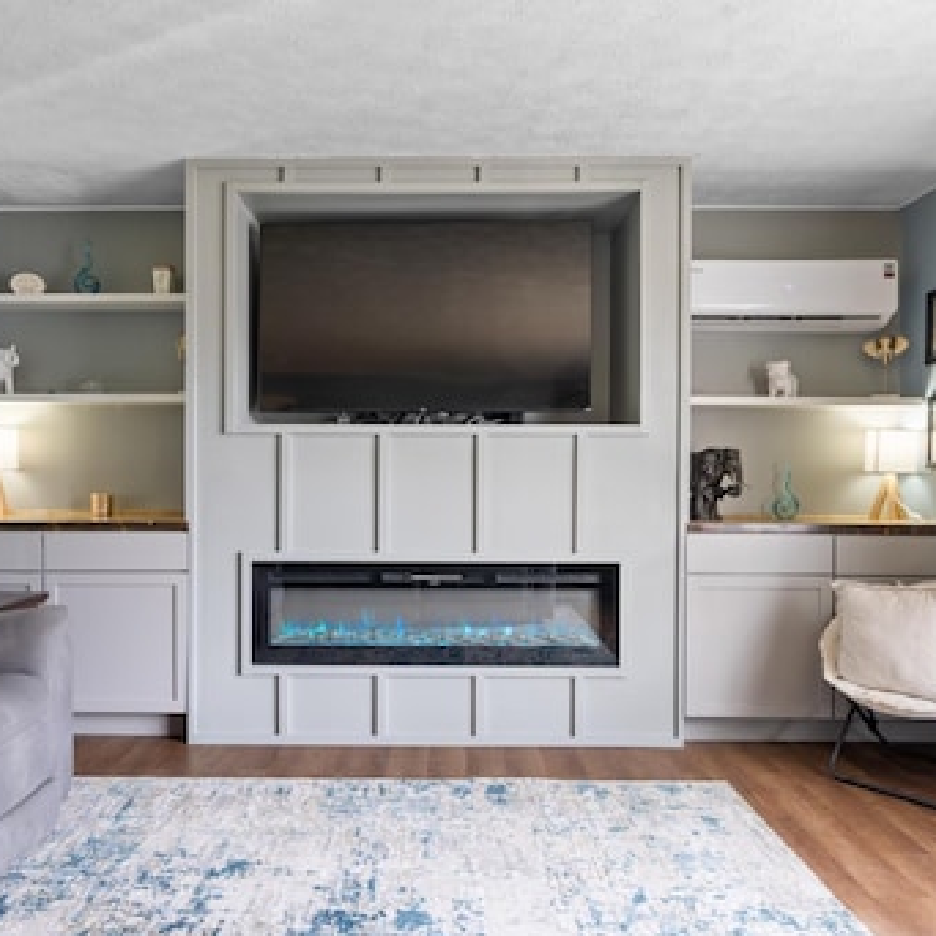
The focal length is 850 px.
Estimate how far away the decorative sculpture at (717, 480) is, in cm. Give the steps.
Endpoints: (717, 446), (717, 520)
Physical size ~ 32.1 cm
Size in pixels = 520 - 446 = 74 px
Distance = focal length * physical size / size in pixels = 850 * 32.1 / 74 = 368.7 cm
